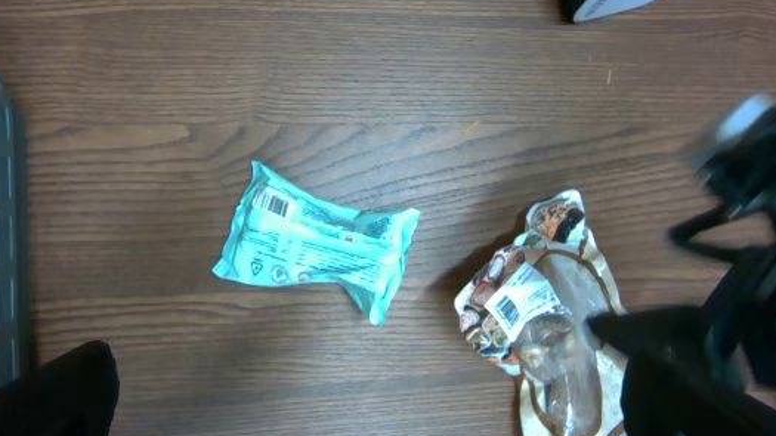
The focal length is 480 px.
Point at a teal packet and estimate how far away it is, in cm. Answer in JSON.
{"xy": [303, 241], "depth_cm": 32.7}
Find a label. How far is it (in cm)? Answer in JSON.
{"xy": [523, 299], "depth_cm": 31.8}
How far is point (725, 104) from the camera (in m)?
0.426
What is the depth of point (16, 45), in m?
0.337
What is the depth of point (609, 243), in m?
0.397
